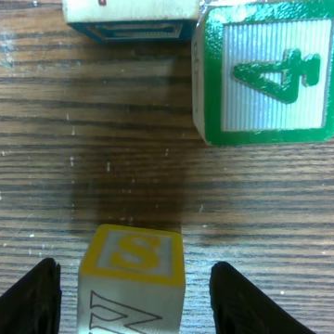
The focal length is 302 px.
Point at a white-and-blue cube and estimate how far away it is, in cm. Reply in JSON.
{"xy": [131, 14], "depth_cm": 6.3}
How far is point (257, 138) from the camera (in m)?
0.068
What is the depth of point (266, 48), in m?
0.063
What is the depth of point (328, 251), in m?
0.106
